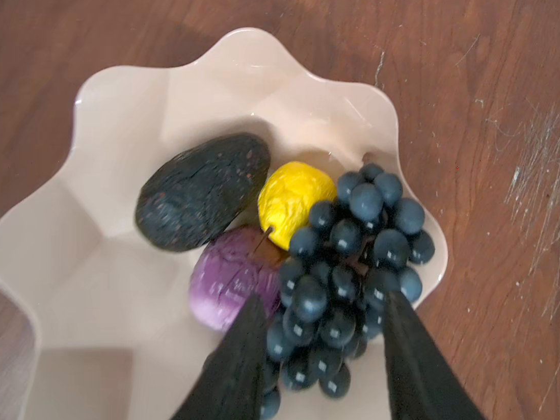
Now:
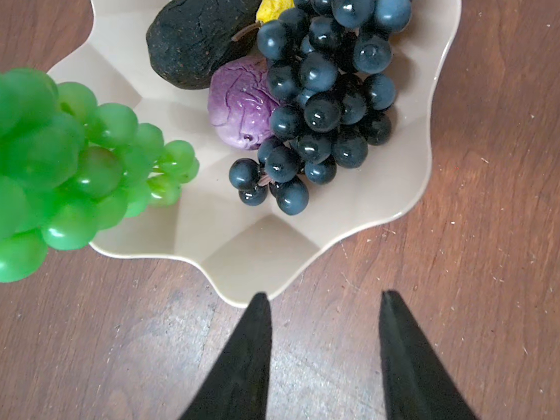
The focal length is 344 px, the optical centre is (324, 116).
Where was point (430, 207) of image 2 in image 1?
hidden
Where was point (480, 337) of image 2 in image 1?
out of view
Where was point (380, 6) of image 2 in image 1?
[401, 277]
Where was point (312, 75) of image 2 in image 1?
[333, 327]
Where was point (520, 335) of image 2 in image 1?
out of view
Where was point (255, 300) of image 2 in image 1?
on the gripper
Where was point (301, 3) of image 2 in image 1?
[321, 228]
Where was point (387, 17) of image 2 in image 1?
[405, 287]
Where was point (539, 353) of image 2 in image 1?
out of view
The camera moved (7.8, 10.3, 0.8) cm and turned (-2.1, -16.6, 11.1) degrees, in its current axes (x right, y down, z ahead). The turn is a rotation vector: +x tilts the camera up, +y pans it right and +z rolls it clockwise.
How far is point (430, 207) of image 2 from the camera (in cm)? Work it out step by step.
In image 1: hidden, so can't triangulate
Depth ≈ 22.5 cm
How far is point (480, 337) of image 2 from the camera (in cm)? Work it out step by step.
In image 1: out of view, so can't triangulate
Depth ≈ 20.8 cm
